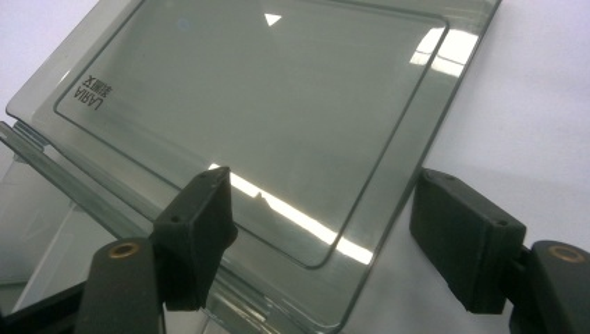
* **point column 418, row 142 depth:** 9cm
* **point column 265, row 155 depth from viewpoint:** 12cm
* **closer to camera (point column 277, row 290 vs point column 272, row 123):** point column 277, row 290
* **camera range to point column 498, row 82:** 11cm
* **distance camera to point column 128, row 202:** 13cm
* **point column 476, row 100 distance from lens:** 11cm
* **point column 128, row 202 to point column 498, row 82 dist:** 15cm
